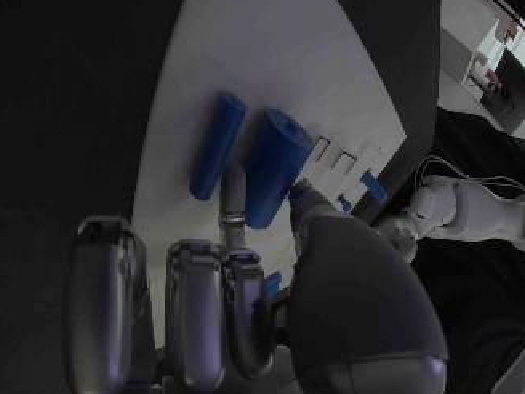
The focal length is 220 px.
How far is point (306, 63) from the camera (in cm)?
11.5
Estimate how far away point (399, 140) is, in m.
0.32
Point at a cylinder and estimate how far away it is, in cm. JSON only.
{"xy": [280, 151], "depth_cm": 11.7}
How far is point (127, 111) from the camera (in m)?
0.08
